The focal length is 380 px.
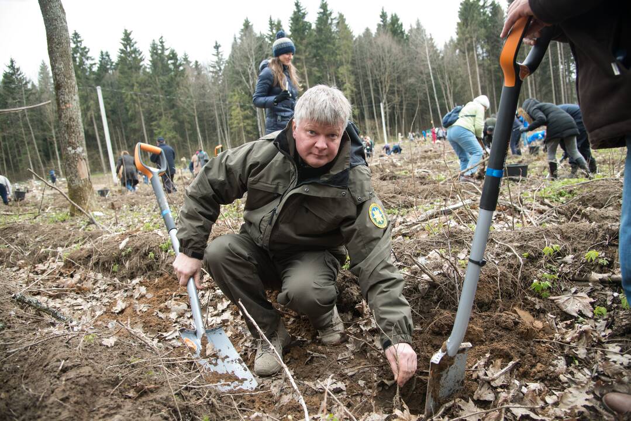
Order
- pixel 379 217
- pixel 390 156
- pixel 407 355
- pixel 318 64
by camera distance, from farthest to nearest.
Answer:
1. pixel 318 64
2. pixel 390 156
3. pixel 379 217
4. pixel 407 355

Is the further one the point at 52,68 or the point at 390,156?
the point at 390,156

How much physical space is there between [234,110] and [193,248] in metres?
39.3

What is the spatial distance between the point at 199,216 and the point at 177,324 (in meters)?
1.24

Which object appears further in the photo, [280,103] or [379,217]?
[280,103]

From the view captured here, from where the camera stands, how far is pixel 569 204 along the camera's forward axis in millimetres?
3924

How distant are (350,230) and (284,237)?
0.44 meters

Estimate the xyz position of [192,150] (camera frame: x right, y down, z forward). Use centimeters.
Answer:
(-1339, -654, 4156)

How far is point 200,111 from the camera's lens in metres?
43.2

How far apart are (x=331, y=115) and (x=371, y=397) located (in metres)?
1.51

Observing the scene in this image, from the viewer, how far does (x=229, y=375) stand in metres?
2.18

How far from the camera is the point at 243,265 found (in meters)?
2.40

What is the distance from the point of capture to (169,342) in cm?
277

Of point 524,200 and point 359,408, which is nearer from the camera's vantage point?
point 359,408

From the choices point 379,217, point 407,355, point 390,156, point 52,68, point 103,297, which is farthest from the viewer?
point 390,156

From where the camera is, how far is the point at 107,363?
1.75 m

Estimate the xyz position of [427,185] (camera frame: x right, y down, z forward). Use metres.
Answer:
(1.87, -0.42, 6.35)

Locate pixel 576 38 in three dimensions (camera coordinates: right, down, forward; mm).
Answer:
(943, -619, 1375)

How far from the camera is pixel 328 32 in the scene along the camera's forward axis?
39.9 meters

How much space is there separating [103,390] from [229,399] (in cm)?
59

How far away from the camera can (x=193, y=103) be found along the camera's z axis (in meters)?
42.2

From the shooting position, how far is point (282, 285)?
8.58 feet

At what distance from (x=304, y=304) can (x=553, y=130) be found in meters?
6.31
